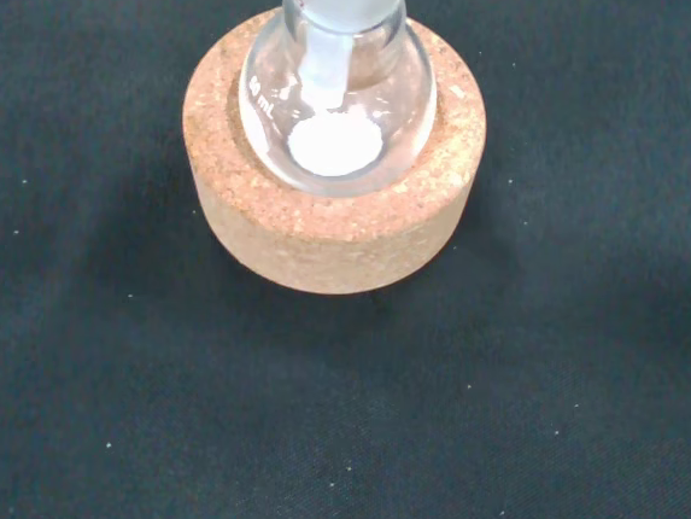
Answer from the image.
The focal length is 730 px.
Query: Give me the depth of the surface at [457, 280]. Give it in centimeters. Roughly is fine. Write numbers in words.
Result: Twenty centimetres.
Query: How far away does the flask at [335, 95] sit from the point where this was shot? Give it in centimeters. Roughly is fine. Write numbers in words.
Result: Seventeen centimetres.
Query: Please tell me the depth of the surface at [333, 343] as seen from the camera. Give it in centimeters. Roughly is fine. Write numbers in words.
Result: Nineteen centimetres.
